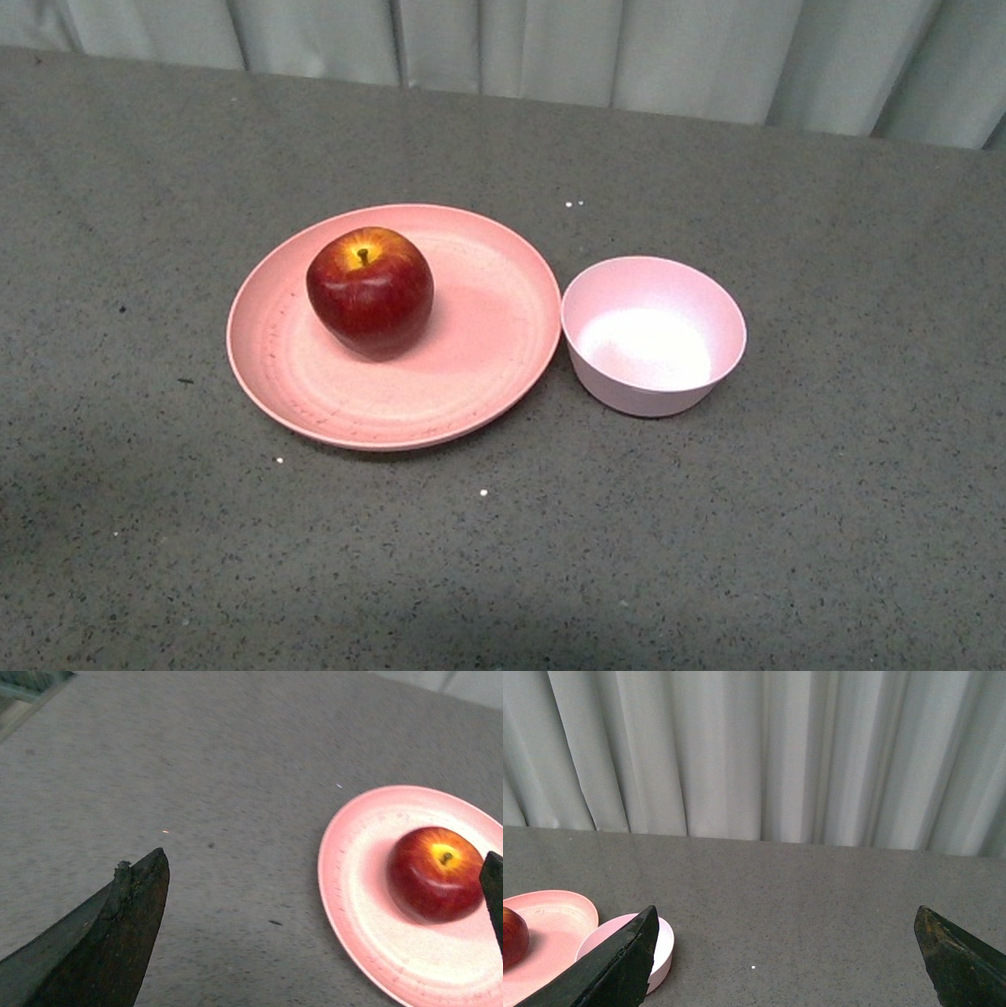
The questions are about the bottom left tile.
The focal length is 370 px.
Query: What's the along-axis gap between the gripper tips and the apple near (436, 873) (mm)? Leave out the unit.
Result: 140
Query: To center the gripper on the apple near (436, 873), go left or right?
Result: right
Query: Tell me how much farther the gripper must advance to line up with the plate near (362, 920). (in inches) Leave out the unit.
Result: 5.9
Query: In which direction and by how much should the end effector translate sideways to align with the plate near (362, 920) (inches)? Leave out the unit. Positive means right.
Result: 2.2
